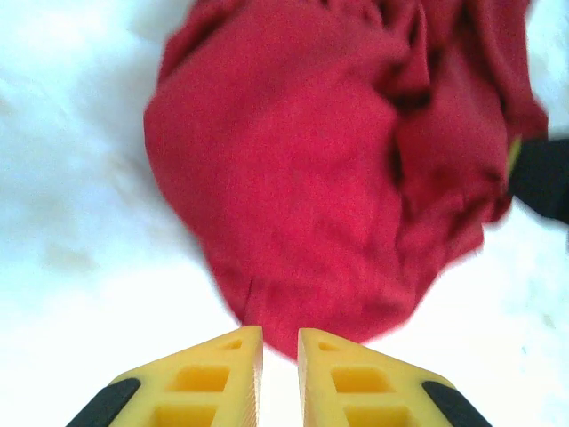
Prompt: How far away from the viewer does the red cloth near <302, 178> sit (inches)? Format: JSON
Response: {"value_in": 6.4}

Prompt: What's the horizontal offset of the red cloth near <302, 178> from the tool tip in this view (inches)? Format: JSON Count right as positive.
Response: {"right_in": 0.4}

